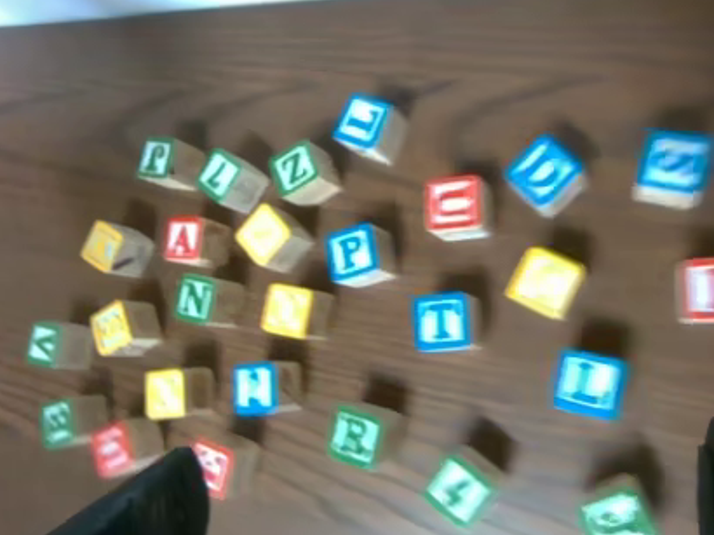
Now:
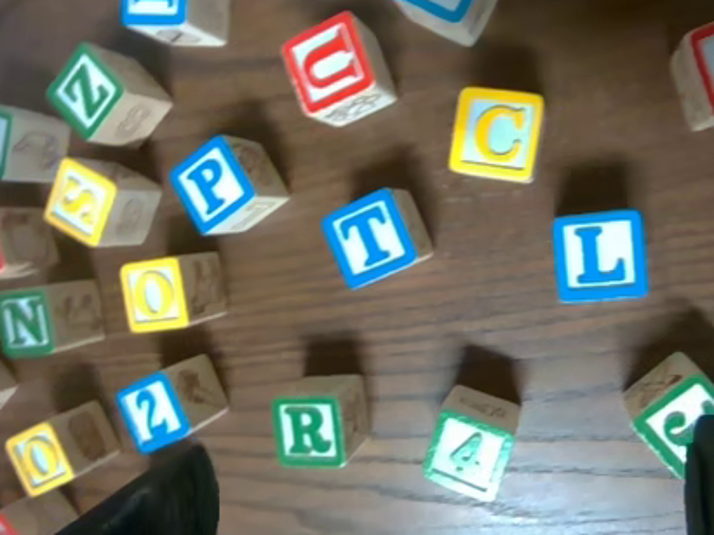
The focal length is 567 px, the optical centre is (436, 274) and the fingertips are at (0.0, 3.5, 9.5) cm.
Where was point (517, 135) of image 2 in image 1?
[558, 288]
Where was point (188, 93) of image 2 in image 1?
[354, 185]
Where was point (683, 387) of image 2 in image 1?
[623, 495]
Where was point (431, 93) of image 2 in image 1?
[515, 239]
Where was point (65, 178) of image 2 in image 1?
[259, 216]
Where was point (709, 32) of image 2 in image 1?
[699, 263]
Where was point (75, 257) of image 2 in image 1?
[237, 266]
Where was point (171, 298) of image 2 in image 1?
[296, 316]
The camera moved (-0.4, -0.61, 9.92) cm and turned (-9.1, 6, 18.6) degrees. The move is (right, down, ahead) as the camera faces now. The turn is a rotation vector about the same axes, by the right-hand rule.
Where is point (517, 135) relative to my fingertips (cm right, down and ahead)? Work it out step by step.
In image 1: (558, 288)
Lens distortion: small
Corrected for the turn = (558, 288) rotated by (9.1, -6, -18.6) degrees = (483, 169)
Disparity in x = 483 - 517 = -34 px
Pixels from centre = 483 - 436 = 47 px
Depth = (focal length * move right - pixels from centre * move ahead) / disparity = (567 * (-0.4) - 47 * 9.92) / (-34) = (-226.8 - 466.24) / (-34) = -693.04 / (-34) = 20.4 cm
Right of the camera = (x - centre x) * depth / focal length = (517 - 436) * 20.4 / 567 = 2.9 cm
Down from the camera = (y - centre y) * depth / focal length = (135 - 274) * 20.4 / 567 = -5.0 cm
Offset = (right, down, depth) - fingertips = (2.9, -5.0, 20.4) - (0.0, 3.5, 9.5) = (2.9, -8.5, 10.9) cm
Is that point where the fingertips would close? no
